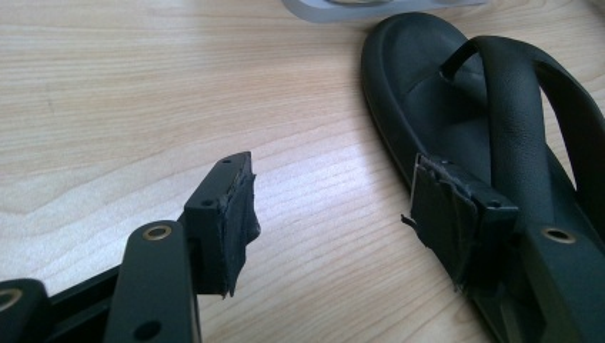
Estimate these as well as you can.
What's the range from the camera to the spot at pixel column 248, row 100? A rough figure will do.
179 mm
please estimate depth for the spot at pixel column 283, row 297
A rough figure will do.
140 mm
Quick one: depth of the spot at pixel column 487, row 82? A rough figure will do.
168 mm
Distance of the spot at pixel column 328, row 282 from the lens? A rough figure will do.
149 mm
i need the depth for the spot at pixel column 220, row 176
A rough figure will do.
87 mm
